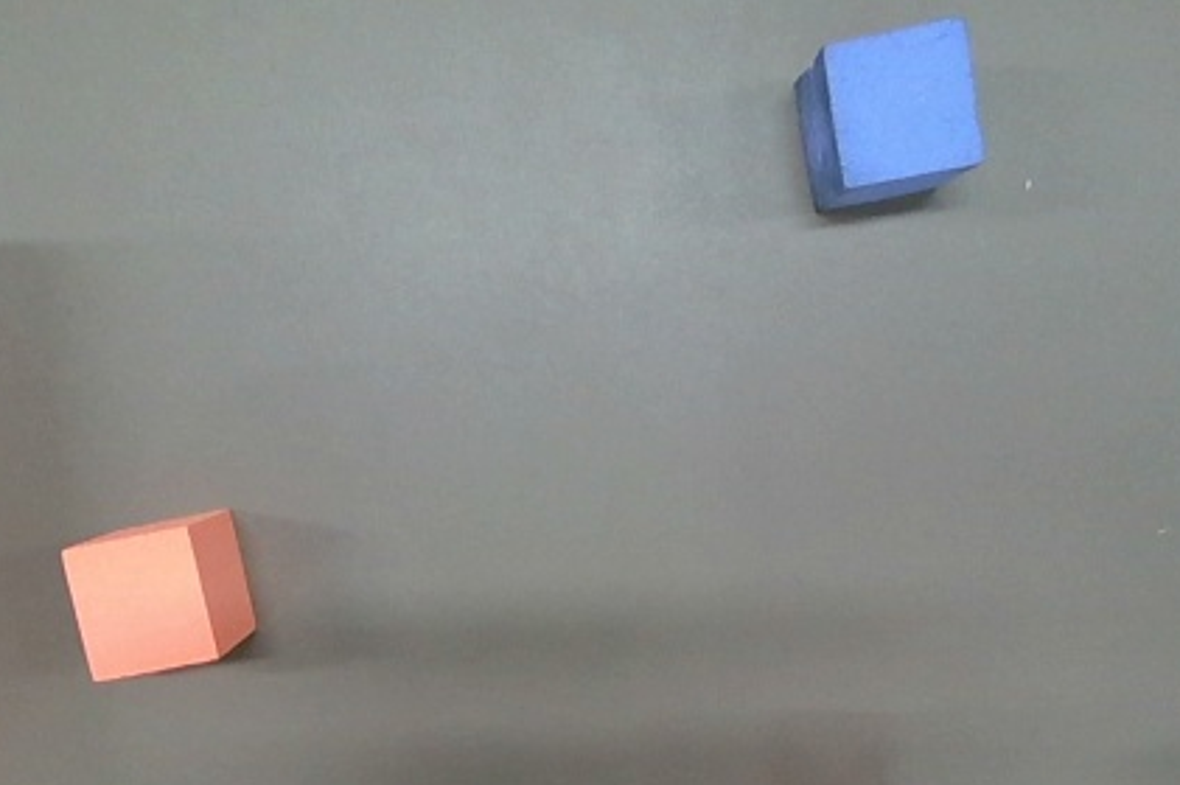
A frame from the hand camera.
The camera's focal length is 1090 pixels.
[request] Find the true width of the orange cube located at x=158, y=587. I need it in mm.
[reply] Maybe 77 millimetres.
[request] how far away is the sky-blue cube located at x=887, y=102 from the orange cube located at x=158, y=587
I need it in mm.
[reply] Roughly 373 millimetres in a straight line.
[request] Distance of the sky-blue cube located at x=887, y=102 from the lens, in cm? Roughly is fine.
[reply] About 44 centimetres.
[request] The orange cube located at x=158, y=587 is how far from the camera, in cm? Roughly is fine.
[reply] About 48 centimetres.
